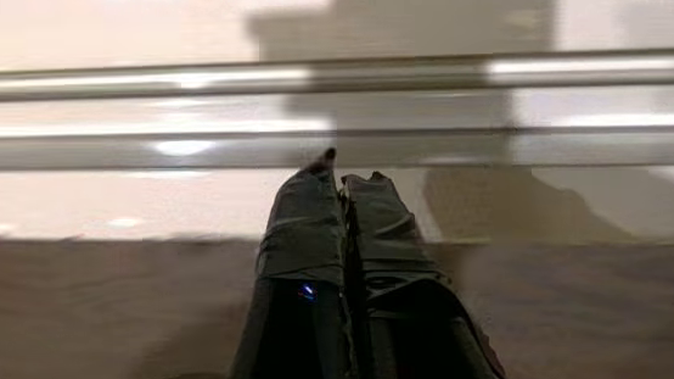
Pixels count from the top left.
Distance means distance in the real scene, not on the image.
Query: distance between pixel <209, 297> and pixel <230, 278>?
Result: 24 millimeters
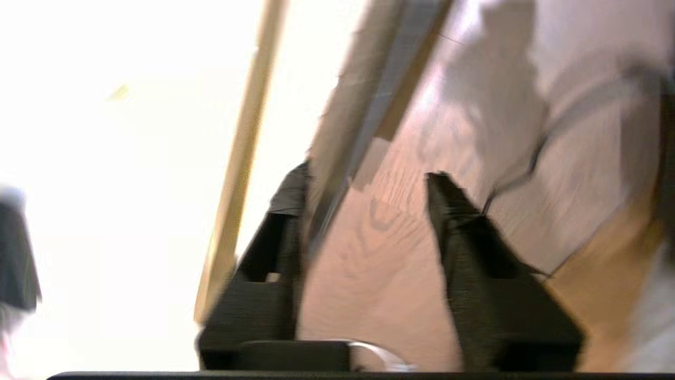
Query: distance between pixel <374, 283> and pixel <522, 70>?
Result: 524 millimeters
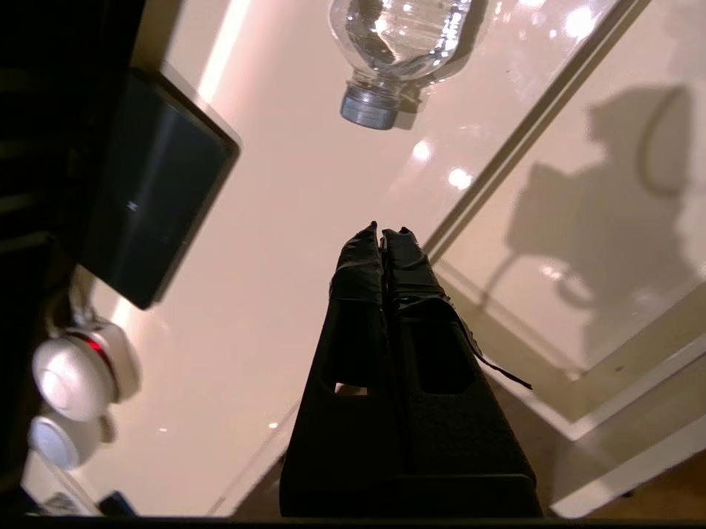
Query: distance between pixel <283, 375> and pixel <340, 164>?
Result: 204 millimeters
